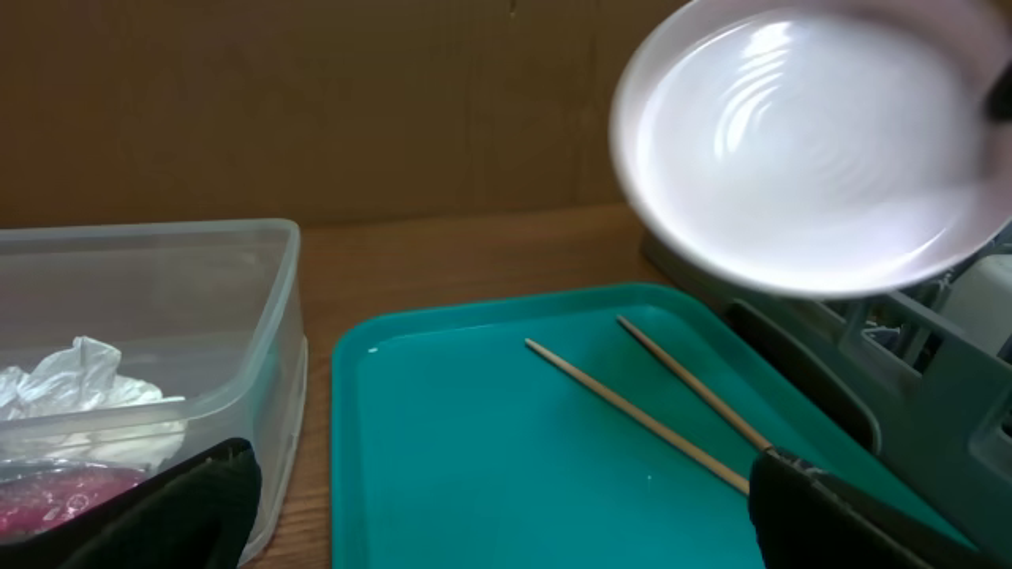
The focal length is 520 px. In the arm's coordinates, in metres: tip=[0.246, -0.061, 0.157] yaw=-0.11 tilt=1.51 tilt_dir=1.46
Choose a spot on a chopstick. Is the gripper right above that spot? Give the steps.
Chopstick: pixel (592, 384)
Spot straight below the gripper: below the image
Error right in the image ≈ 0.067 m
Error up in the image ≈ 0.219 m
Image right, in the arm's axes = (cos(yaw), sin(yaw)) = (cos(-0.11), sin(-0.11)) = (0.994, -0.110)
Image up, in the arm's axes = (-sin(yaw), cos(yaw)) = (0.110, 0.994)
Move = error right × image right + error up × image up = 0.067 × (0.994, -0.110) + 0.219 × (0.110, 0.994) = (0.091, 0.210) m
Target = tip + move = (0.246, -0.061) + (0.091, 0.210) = (0.337, 0.149) m
Distance to move = √(0.091² + 0.210²) = 0.229 m
Lined up (within 0.02 m)? 0.229 ≥ 0.02, so no
